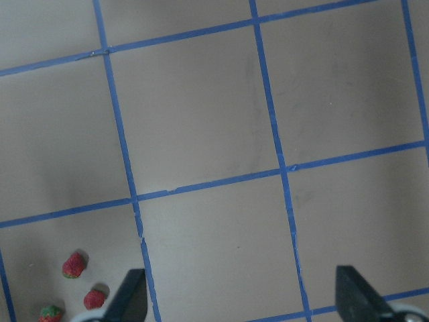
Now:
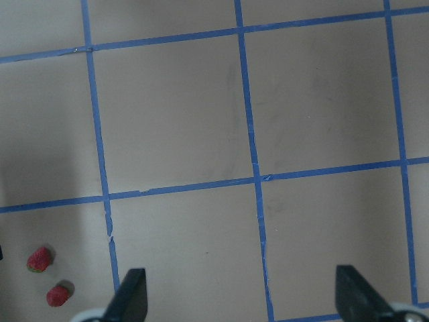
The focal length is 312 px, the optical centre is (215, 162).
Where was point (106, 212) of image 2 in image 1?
[135, 213]
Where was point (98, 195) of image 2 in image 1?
[127, 197]
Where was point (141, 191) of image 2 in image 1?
[168, 190]
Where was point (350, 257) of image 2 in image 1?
[382, 243]
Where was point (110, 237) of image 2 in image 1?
[142, 238]
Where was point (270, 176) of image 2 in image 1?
[296, 166]
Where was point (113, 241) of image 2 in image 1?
[145, 242]
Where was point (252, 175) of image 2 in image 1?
[278, 166]
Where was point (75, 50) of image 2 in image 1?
[92, 54]
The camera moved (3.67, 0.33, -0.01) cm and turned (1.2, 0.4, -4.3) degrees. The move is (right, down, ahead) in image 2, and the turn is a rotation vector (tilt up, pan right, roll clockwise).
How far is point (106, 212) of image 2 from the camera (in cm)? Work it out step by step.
In image 1: (135, 213)
Lens distortion: small
Without the rotation = (135, 213) rotated by (-1.2, -0.4, 4.3) degrees = (129, 214)
Disparity in x = 129 − 106 = 23 px
Pixels from centre = 129 − 215 = -86 px
Depth = (focal length × move right − pixels from centre × move ahead) / disparity = (312 × 3.67 − (-86) × (-0.01)) / 23 = (1145.04 − 0.86) / 23 = 1144.18 / 23 = 49.7 cm
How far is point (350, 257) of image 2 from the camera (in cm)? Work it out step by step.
In image 1: (382, 243)
Lens distortion: small
Without the rotation = (382, 243) rotated by (-1.2, -0.4, 4.3) degrees = (373, 262)
Disparity in x = 373 − 350 = 23 px
Pixels from centre = 373 − 215 = 158 px
Depth = (focal length × move right − pixels from centre × move ahead) / disparity = (312 × 3.67 − 158 × (-0.01)) / 23 = (1145.04 − (-1.58)) / 23 = 1146.62 / 23 = 49.9 cm
